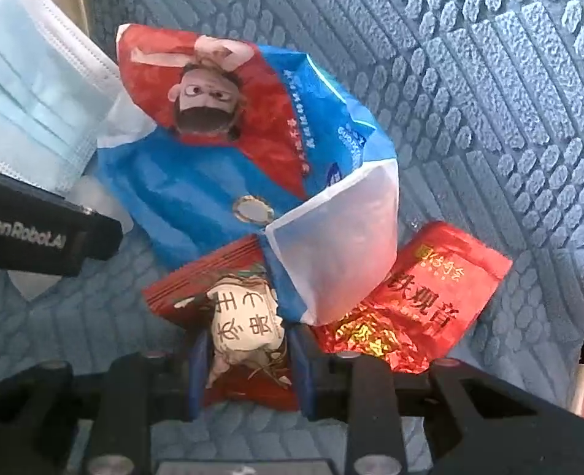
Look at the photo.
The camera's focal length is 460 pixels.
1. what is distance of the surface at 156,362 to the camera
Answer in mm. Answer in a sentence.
From where the picture was taken, the surface at 156,362 is about 91 millimeters away.
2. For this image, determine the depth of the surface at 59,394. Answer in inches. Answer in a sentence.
The surface at 59,394 lies at roughly 2.9 inches from the camera.
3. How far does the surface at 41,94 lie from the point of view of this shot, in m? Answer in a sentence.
The surface at 41,94 appears at a camera distance of 0.204 meters.
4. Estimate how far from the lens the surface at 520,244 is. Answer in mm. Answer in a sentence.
The surface at 520,244 has a depth from the camera of 216 millimeters.
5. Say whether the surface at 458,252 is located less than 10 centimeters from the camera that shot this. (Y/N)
N.
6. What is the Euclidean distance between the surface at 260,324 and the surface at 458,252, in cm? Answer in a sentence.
Measured point to point, the surface at 260,324 and the surface at 458,252 are 11.7 centimeters apart.
